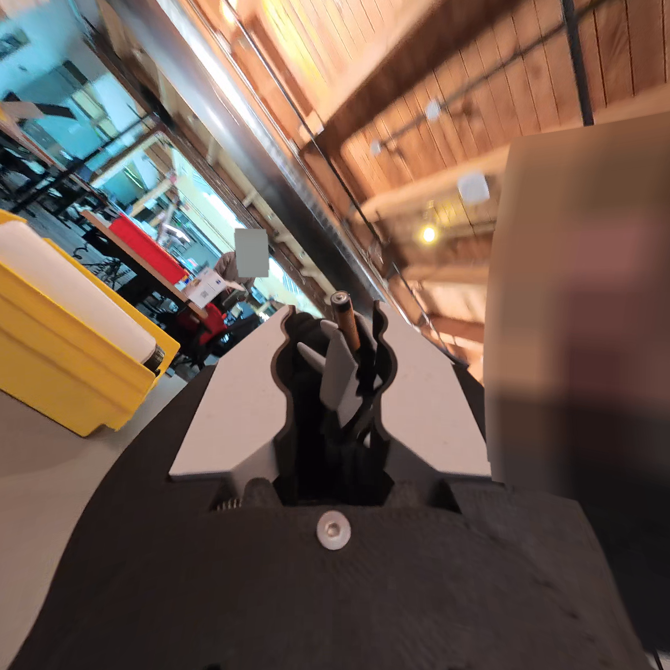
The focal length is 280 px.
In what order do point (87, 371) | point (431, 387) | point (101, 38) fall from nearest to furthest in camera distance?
point (431, 387) < point (87, 371) < point (101, 38)

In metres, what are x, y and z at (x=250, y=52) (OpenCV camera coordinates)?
(-1.029, -3.434, 3.417)

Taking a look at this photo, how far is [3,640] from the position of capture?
0.155 metres

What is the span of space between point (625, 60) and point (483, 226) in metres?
1.576

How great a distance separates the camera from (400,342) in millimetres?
103

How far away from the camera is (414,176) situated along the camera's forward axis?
10.878ft

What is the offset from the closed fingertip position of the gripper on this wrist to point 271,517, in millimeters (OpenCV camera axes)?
(-12, 48, -101)

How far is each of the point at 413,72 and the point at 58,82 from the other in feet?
20.466

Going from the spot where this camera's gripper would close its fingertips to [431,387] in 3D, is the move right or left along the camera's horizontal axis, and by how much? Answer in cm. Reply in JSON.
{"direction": "right", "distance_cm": 2.9}

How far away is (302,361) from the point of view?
0.262m

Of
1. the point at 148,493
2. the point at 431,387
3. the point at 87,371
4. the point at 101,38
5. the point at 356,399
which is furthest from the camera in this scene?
the point at 101,38

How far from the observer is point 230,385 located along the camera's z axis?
85 millimetres

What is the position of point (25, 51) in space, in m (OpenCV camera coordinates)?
(-4.825, -4.421, 4.389)

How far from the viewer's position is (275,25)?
308.7 cm

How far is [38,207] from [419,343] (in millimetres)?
6403

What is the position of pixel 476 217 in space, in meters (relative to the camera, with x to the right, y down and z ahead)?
(1.589, -1.318, 3.164)

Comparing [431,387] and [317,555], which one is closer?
[317,555]

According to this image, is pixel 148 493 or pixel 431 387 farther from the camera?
pixel 431 387

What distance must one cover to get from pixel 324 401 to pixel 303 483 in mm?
274

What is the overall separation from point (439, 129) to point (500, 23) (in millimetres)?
832

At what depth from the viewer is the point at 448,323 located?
4.991 meters

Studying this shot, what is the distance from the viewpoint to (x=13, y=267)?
0.275 meters

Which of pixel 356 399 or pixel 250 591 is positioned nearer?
pixel 250 591

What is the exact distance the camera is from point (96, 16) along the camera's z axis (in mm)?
4840

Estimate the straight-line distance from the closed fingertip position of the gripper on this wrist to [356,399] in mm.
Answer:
87

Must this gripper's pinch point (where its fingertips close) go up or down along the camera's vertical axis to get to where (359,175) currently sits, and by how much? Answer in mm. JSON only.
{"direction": "up", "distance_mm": 2230}

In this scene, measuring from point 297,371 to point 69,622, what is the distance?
0.231m
